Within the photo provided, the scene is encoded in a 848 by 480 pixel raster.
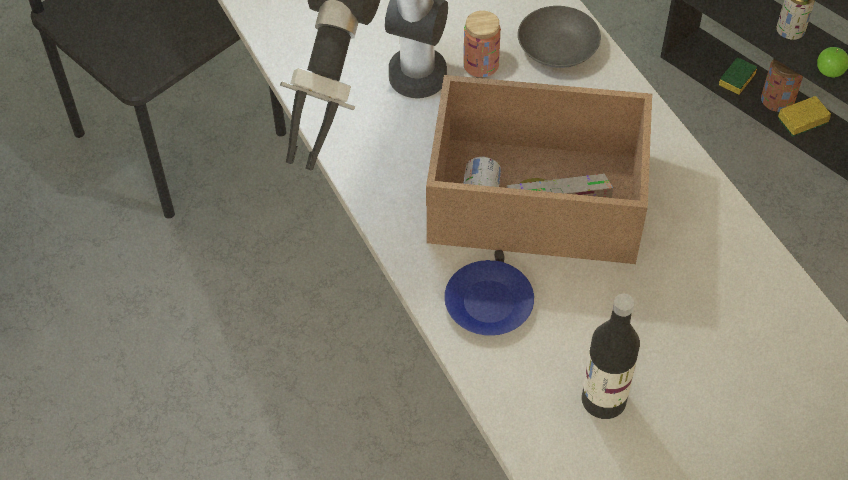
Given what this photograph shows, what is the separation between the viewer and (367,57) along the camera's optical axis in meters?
2.741

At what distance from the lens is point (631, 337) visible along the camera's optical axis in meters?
2.095

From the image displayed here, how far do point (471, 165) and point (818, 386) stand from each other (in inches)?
28.59

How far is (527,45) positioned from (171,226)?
1.151 metres

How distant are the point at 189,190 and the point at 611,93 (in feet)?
4.629

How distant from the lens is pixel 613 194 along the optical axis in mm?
2530

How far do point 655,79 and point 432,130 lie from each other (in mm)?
1259

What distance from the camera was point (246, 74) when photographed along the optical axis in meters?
3.725

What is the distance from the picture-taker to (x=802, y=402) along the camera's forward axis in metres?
2.275

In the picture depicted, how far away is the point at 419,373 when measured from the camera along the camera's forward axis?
124.88 inches

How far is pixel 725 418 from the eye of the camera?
2.259 meters

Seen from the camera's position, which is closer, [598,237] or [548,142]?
[598,237]

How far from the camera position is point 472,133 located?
2.587 meters

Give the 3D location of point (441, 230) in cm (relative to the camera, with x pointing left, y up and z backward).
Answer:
(-3.1, 1.7, -243.4)

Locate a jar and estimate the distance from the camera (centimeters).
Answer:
[481,43], 262.1 centimeters

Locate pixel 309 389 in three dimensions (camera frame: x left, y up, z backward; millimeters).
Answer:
(266, -348, -3150)

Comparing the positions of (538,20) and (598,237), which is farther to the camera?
(538,20)

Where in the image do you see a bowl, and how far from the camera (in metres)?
(559, 36), 2.765 metres

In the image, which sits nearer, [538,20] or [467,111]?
[467,111]
